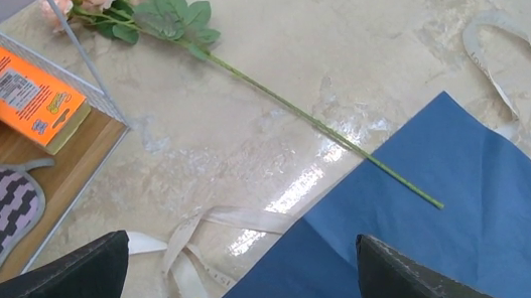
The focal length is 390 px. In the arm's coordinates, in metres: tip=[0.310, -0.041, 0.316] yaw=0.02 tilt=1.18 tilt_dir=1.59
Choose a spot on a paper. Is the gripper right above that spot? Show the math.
Paper: at (181, 256)
Going straight down, the gripper lands at: (248, 278)
Offset right in the picture ≈ -0.078 m
Offset up in the picture ≈ 0.037 m
Picture right, in the arm's axes = (cos(yaw), sin(yaw)) = (cos(0.02), sin(0.02)) = (1.000, 0.020)
Picture up, in the arm's axes = (-sin(yaw), cos(yaw)) = (-0.020, 1.000)
Move = offset right * picture right + offset up * picture up = -0.078 * (1.000, 0.020) + 0.037 * (-0.020, 1.000) = (-0.079, 0.035) m
Target = tip + move = (0.310, -0.041) + (-0.079, 0.035) = (0.231, -0.006) m
Length of the move = sqrt((-0.079)^2 + 0.035^2) = 0.086 m
Lined up (within 0.02 m)? 0.086 >= 0.02, so no
